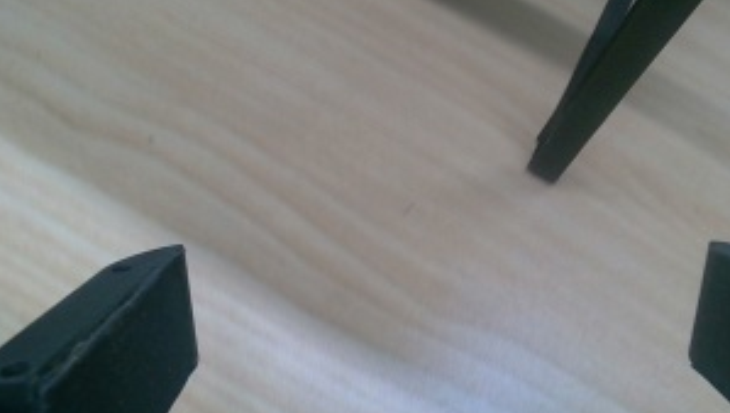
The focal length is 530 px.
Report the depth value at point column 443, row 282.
roughly 0.197 m
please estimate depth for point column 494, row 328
roughly 0.190 m
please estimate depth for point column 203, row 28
roughly 0.247 m
